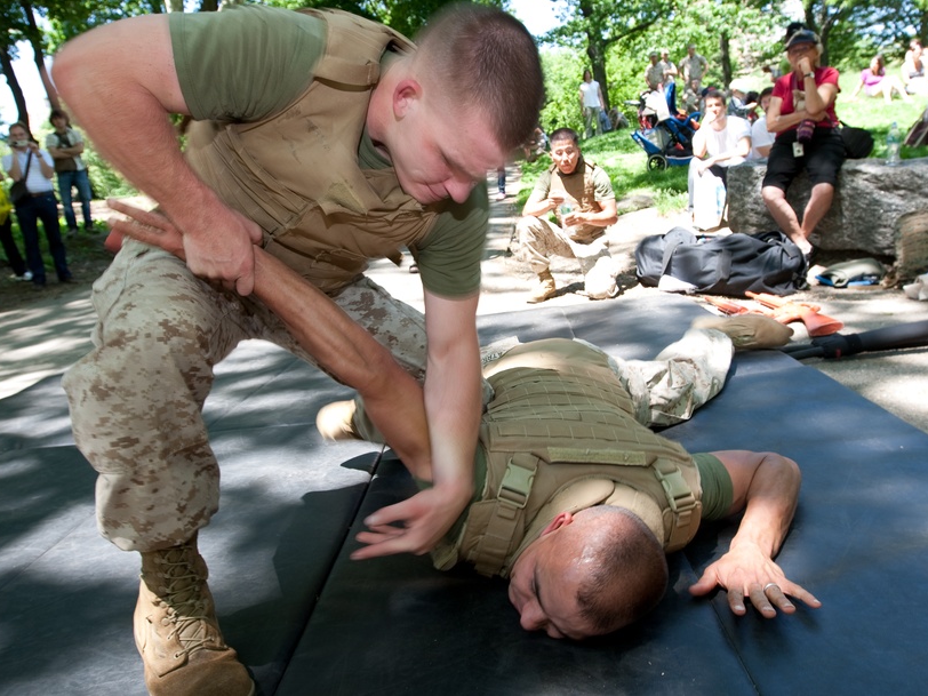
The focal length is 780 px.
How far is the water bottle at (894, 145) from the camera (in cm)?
591.8
